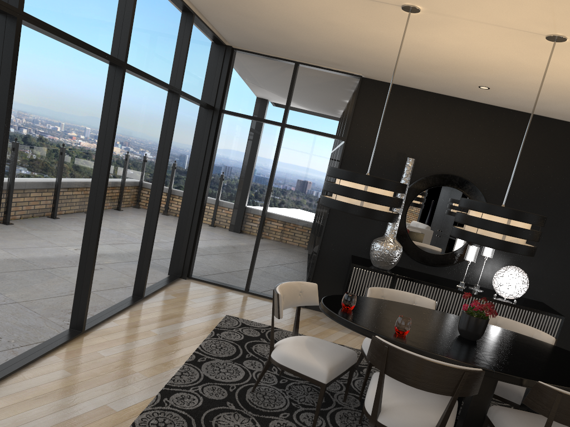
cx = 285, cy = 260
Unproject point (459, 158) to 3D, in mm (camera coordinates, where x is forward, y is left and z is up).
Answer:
(5466, -1941, 1134)

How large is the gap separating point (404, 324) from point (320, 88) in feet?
11.2

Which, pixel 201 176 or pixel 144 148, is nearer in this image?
pixel 144 148

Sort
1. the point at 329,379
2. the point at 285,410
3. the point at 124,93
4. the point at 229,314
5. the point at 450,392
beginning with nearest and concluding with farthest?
the point at 450,392
the point at 329,379
the point at 285,410
the point at 124,93
the point at 229,314

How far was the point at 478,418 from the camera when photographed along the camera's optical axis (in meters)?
3.15

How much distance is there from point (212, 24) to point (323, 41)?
1120mm

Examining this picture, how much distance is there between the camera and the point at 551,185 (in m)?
5.39

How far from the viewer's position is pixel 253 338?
14.8 ft

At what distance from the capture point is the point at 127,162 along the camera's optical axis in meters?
3.95

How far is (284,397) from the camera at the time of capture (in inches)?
140

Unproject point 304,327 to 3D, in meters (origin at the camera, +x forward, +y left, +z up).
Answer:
(5.22, -0.20, -0.71)

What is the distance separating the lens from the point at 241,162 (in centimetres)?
576

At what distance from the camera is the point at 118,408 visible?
2942mm

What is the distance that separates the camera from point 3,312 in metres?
2.88

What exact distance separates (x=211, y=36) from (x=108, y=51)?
207 cm

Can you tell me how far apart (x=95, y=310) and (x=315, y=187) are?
2.83 metres

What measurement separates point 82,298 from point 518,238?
122 inches

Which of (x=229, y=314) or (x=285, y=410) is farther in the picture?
(x=229, y=314)

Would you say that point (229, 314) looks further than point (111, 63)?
Yes

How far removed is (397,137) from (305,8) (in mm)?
2294

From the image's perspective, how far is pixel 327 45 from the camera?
176 inches

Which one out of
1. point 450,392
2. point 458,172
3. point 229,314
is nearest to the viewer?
point 450,392

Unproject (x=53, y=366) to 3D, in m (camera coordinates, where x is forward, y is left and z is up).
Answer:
(3.25, 1.53, -0.70)
